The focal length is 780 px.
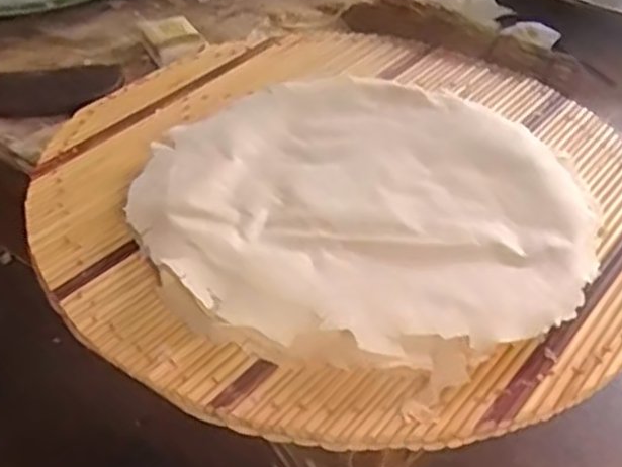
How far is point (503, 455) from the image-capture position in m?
1.018

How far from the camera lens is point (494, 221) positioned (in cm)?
61.1

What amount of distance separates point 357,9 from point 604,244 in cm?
53.1

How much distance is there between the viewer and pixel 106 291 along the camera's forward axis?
569 millimetres

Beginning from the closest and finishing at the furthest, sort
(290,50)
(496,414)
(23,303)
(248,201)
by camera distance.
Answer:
(496,414)
(248,201)
(290,50)
(23,303)

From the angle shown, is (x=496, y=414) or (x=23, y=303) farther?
(x=23, y=303)

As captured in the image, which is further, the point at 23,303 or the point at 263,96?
the point at 23,303

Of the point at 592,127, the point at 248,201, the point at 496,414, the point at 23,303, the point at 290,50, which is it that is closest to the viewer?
the point at 496,414

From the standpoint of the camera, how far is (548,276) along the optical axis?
21.50 inches

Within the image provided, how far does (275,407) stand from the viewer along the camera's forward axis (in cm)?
47.8

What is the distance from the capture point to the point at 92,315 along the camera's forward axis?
550 millimetres

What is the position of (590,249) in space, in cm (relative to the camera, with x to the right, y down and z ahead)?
(21.0, 1.2, 58.2)

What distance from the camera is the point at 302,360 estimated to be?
50.1 cm

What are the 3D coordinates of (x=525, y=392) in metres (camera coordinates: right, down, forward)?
(0.135, 0.100, 0.489)

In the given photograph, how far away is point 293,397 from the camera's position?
0.483 m

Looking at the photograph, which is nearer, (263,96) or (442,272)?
(442,272)

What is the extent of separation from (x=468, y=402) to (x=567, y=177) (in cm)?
25.6

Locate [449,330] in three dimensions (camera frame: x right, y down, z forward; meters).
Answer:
(0.090, 0.062, 0.503)

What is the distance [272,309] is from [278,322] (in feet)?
0.040

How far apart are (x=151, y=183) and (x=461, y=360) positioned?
29.9cm

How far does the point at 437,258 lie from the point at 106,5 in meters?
0.750

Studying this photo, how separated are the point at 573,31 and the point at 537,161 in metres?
0.420

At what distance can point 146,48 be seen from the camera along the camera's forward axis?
1.032m
